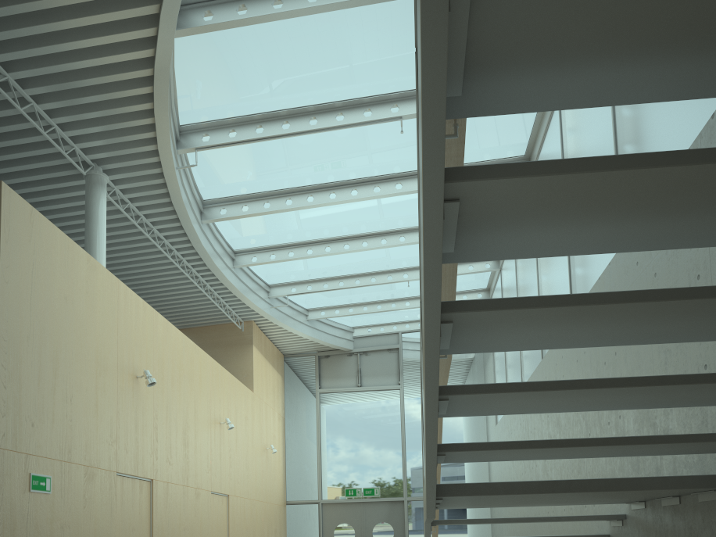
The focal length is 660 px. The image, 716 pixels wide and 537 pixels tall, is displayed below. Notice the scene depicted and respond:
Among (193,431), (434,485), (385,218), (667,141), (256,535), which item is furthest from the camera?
(256,535)

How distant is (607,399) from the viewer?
265cm

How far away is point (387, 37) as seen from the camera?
23.6 feet

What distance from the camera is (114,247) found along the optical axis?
9.54m

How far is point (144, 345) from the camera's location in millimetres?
7765

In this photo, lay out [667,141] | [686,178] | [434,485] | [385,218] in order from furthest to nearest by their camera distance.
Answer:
[385,218]
[667,141]
[434,485]
[686,178]

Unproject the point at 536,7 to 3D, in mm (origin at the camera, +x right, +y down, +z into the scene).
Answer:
(340, -472, 1463)

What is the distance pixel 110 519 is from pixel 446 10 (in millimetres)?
6262

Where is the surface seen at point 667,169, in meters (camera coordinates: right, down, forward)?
(0.72, -0.22, 1.69)

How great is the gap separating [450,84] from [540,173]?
0.29 meters

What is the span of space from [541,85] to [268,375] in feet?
42.3

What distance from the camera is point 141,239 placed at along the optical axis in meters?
9.53

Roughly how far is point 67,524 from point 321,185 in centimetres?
564

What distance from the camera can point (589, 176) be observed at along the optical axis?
1.71 metres

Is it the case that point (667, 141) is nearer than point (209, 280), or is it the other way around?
point (667, 141)

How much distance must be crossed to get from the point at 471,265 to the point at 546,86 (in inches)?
441

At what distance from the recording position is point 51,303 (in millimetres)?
5911

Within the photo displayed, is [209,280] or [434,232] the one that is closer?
[434,232]

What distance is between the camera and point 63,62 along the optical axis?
20.5ft

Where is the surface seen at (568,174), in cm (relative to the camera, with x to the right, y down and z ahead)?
(50, -21, 170)

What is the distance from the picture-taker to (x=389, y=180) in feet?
31.6

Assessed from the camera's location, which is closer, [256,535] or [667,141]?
[667,141]

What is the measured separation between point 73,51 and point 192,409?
4590 millimetres
